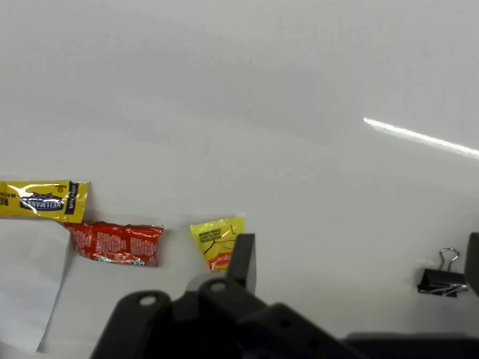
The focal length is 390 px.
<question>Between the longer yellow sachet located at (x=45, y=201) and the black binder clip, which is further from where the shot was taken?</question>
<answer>black binder clip</answer>
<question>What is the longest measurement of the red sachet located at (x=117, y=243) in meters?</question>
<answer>0.061</answer>
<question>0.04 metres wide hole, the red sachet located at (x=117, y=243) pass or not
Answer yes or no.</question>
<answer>yes</answer>
